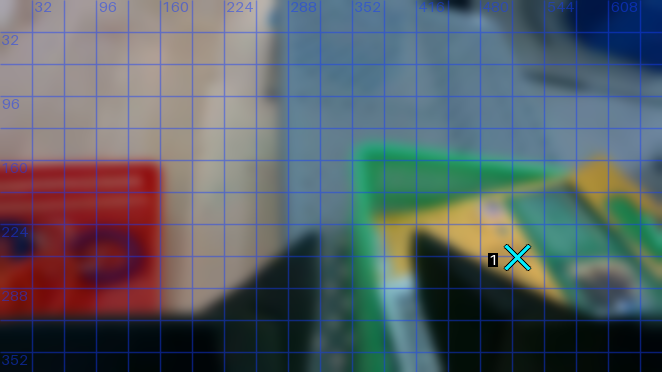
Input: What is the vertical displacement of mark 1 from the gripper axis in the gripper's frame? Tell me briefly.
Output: It's 0.7 inches down.
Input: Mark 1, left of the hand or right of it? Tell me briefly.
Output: The answer is right.
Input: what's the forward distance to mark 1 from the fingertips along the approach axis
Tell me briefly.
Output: Roughly 0.8 inches.
